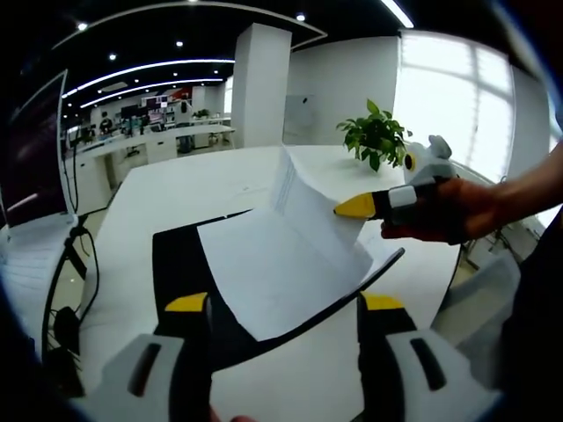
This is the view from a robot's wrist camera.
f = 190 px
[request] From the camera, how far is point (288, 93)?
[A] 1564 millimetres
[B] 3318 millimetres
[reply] [B] 3318 millimetres
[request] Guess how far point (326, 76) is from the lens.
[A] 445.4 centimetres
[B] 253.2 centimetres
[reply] [B] 253.2 centimetres
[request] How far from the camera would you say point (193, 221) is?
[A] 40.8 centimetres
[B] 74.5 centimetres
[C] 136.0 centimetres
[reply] [A] 40.8 centimetres
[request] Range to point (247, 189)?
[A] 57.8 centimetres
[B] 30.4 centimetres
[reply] [A] 57.8 centimetres
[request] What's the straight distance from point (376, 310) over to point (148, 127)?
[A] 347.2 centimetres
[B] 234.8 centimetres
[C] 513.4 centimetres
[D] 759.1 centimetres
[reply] [A] 347.2 centimetres
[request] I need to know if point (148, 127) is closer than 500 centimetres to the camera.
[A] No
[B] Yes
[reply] [B] Yes
